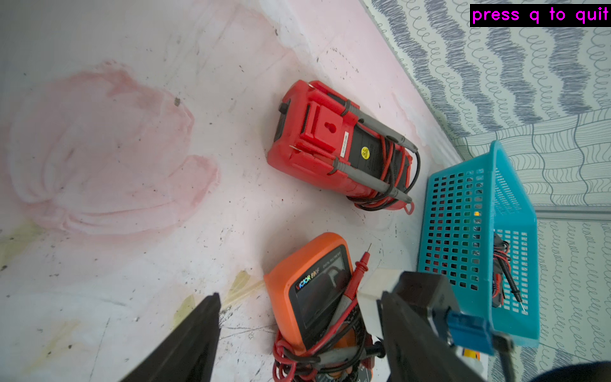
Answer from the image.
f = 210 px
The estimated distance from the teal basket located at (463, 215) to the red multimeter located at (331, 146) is 10.6 in.
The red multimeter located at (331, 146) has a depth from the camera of 7.6 in.
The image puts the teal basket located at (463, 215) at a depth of 12.9 in.
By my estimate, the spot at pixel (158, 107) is 6.4 in from the camera.
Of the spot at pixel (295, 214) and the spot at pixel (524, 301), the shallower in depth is the spot at pixel (295, 214).
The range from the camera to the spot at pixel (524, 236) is 19.3 in.
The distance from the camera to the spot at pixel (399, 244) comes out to 13.5 in.
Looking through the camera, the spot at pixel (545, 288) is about 23.4 in away.
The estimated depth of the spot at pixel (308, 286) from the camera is 7.1 in.
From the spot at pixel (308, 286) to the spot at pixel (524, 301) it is 22.4 in.
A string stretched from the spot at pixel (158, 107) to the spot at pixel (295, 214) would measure 5.8 in.
